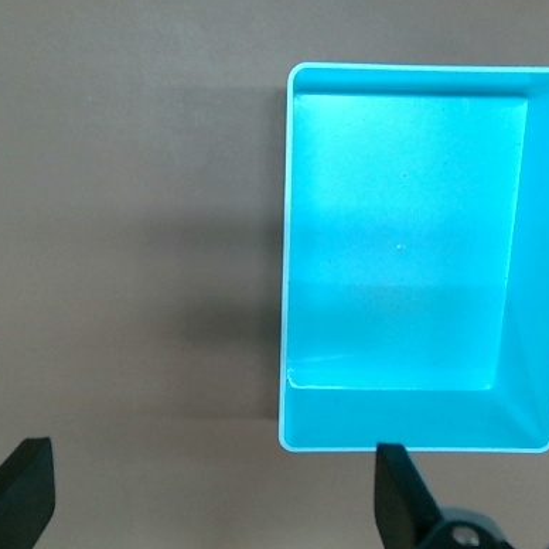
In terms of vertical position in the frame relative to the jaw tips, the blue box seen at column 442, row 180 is further up.
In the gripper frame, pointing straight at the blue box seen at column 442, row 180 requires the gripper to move up.
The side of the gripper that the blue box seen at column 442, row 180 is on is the right.
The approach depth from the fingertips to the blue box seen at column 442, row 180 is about 37.3 centimetres.
